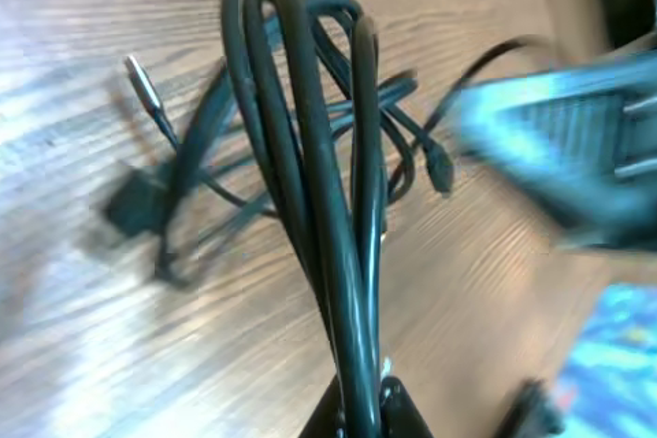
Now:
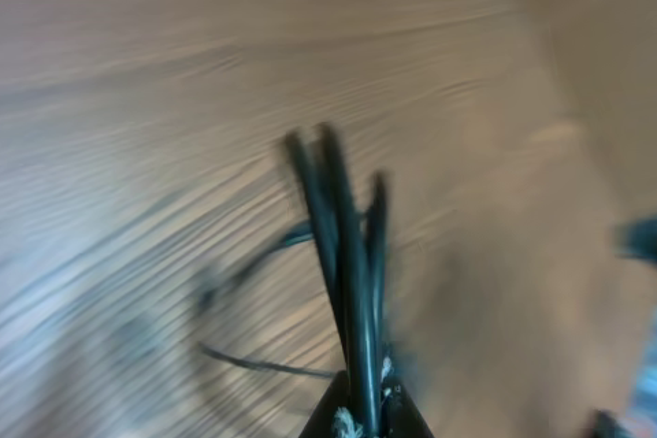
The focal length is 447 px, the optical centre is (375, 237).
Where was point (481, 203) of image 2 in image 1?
[446, 152]
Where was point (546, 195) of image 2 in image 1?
hidden
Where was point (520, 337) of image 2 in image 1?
[465, 300]
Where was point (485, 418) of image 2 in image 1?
[415, 379]
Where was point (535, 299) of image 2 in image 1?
[487, 262]
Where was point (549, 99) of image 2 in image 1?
[536, 53]
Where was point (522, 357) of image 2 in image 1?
[463, 321]
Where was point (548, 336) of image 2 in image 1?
[493, 301]
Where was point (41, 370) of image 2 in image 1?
out of view
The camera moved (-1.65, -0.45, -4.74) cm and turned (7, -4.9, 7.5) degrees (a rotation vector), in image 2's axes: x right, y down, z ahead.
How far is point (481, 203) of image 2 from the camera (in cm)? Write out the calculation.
In image 1: (446, 152)
Lens distortion: small
Without the rotation = (446, 152) rotated by (-7, 4.9, -7.5) degrees = (476, 196)
Parallax in y = 196 - 203 = -7 px, too small to triangulate
Depth by eye: about 56.3 cm
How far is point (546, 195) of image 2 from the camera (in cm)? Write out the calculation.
In image 1: hidden, so can't triangulate
Depth by eye: about 68.5 cm
